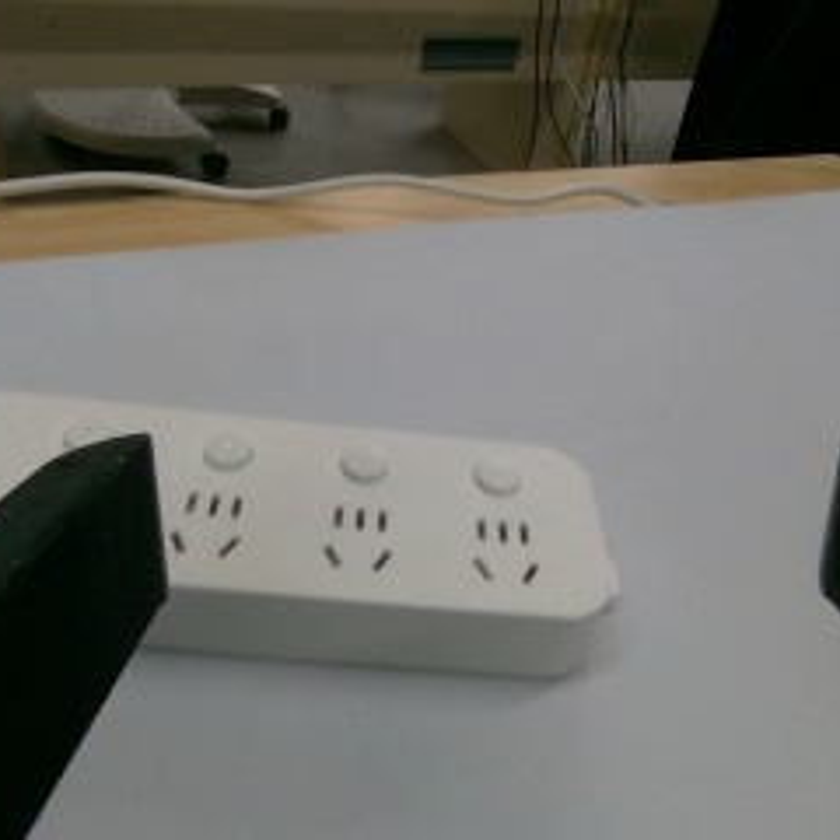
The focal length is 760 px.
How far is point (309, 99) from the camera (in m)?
2.29
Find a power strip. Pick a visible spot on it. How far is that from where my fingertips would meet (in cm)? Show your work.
Where the fingertips would meet: at (482, 463), depth ≈ 11.2 cm
Power strip: at (400, 551), depth ≈ 21.2 cm
Ahead = object depth − fingertip depth = 21.2 − 11.2 = 10.0 cm
Right of the fingertips ≈ -1.3 cm
Down from the fingertips ≈ 3.0 cm
Straight-line distance = √(ahead² + right² + down²) = √(10.0² + (-1.3)² + 3.0²) = 10.5 cm
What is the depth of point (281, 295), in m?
0.35
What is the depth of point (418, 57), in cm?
149.1
